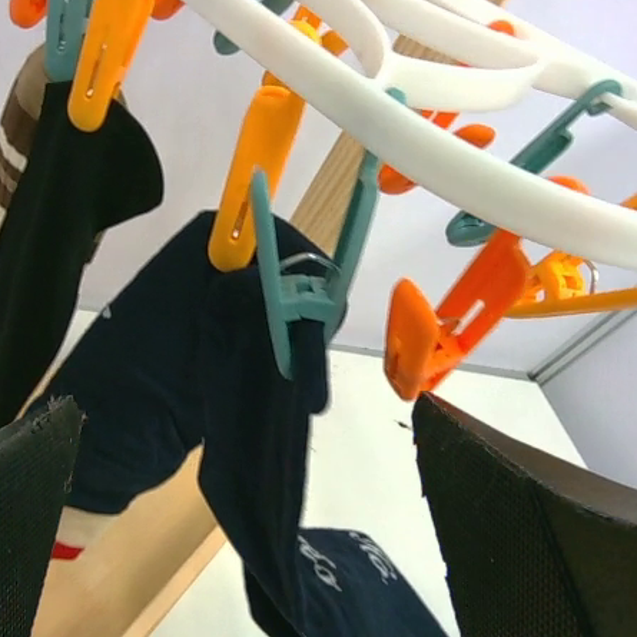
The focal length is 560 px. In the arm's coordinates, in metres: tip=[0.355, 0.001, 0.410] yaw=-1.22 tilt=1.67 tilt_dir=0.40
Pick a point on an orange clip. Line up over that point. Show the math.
Orange clip: at (119, 15)
Where the gripper would land: below the picture
Error right in the picture ~ -0.064 m
Error up in the picture ~ 0.124 m
Picture right, in the arm's axes = (cos(yaw), sin(yaw)) = (cos(-1.22), sin(-1.22)) = (0.344, -0.939)
Picture up, in the arm's axes = (-sin(yaw), cos(yaw)) = (0.939, 0.344)
Move = error right * picture right + error up * picture up = -0.064 * (0.344, -0.939) + 0.124 * (0.939, 0.344) = (0.094, 0.103) m
Target = tip + move = (0.355, 0.001) + (0.094, 0.103) = (0.449, 0.104) m
Distance to move = sqrt(0.094**2 + 0.103**2) = 0.139 m
Already lined up (within 0.02 m)? 0.139 >= 0.02, so no
